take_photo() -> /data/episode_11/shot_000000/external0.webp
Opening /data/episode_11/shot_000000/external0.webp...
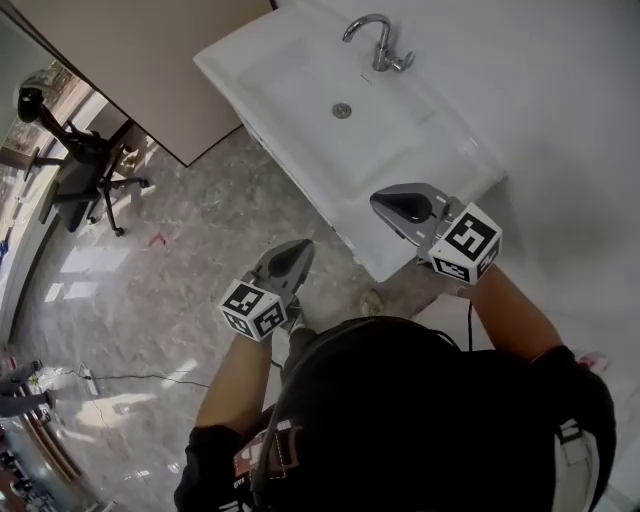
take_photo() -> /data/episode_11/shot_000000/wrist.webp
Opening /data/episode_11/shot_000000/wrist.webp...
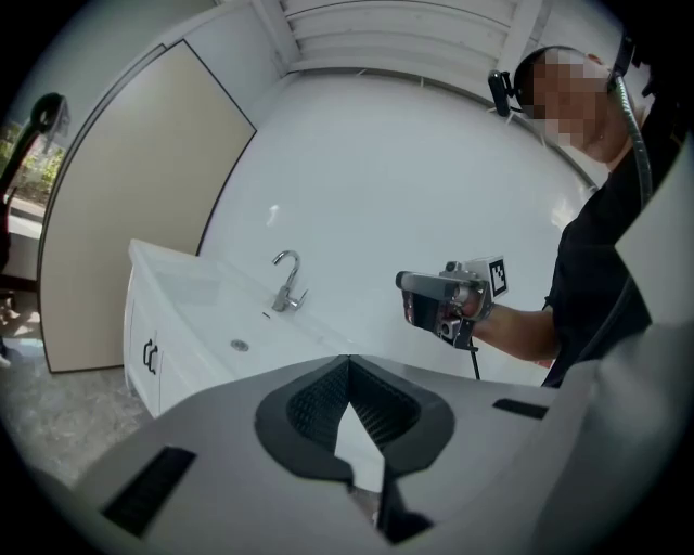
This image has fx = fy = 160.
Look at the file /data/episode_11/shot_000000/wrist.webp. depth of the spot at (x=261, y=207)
Relative to the camera, the spot at (x=261, y=207) sits at a depth of 81.3 cm.
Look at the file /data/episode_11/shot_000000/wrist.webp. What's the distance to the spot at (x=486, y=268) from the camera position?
Along the camera's viewing axis, the spot at (x=486, y=268) is 19.7 cm out.
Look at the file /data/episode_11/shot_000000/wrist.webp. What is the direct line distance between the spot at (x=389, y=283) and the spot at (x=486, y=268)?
The segment joining the spot at (x=389, y=283) and the spot at (x=486, y=268) has a length of 46.9 cm.
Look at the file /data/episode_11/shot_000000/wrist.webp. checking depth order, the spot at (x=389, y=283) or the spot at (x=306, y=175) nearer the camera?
Between the spot at (x=389, y=283) and the spot at (x=306, y=175), the lens is nearest to the spot at (x=389, y=283).
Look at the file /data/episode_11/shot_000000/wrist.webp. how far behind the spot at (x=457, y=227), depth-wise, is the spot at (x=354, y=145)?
Taking the spot at (x=457, y=227) as the reference, the spot at (x=354, y=145) is farther away by 13.1 cm.
